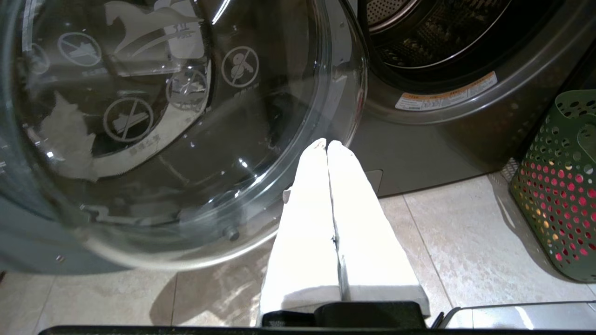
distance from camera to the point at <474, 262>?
79.5cm

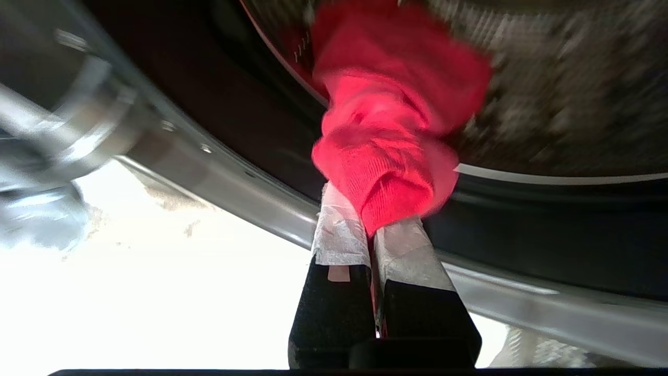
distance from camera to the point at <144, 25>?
21.5cm

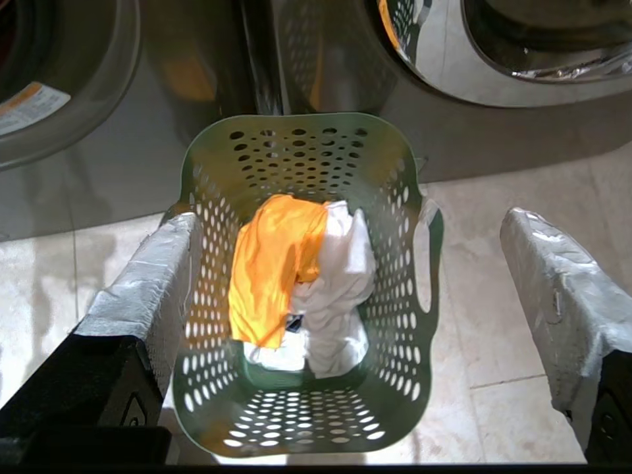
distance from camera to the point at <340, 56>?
43.0cm

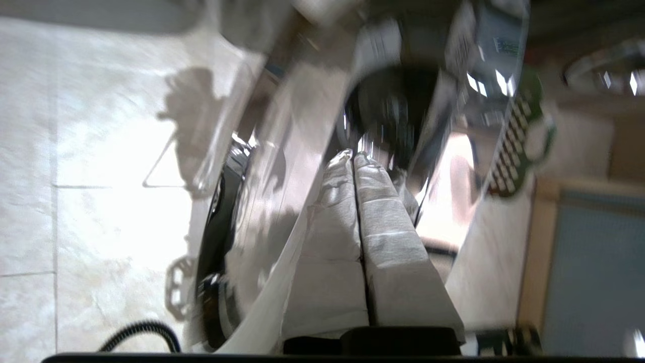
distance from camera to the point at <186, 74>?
88.1cm

